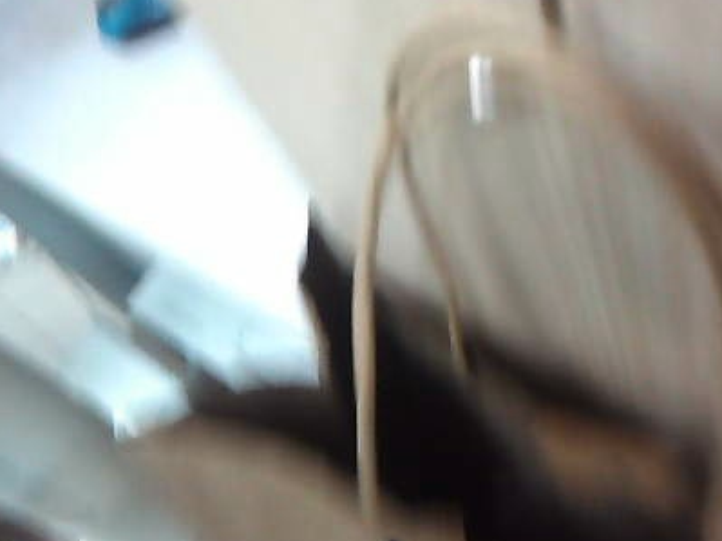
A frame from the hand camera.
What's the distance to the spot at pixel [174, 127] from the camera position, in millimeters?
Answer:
Around 497 mm.
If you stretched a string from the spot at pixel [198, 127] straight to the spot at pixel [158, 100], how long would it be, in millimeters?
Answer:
Around 49 mm.
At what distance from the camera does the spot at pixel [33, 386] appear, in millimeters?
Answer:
Around 853 mm.
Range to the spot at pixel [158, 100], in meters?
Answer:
Around 0.518 m.
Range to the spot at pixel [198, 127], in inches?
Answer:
Around 19.2 in.
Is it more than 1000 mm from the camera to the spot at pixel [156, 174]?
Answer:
No.
